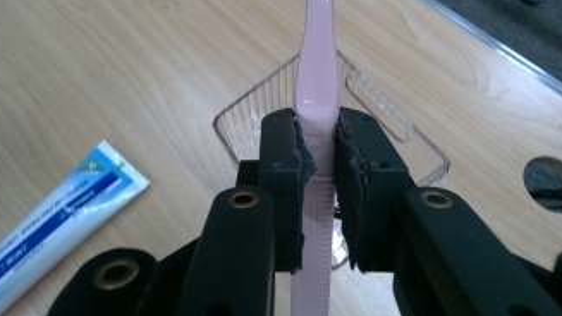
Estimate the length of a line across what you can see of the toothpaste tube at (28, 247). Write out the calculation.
Physical size: about 3.7 cm
Endpoints: (14, 232), (49, 268)
Size in pixels = sqrt((49 - 14)^2 + (268 - 232)^2) = 50 px
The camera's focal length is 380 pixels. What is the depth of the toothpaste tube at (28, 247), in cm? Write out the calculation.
Depth = focal length * physical size / size in pixels = 380 * 3.7 / 50 = 28.1 cm
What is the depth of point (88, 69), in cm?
36.4
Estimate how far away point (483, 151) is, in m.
0.330
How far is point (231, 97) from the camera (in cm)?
35.2
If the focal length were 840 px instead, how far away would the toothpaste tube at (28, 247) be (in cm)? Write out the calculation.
Depth = focal length * physical size / size in pixels = 840 * 3.7 / 50 = 62.2 cm
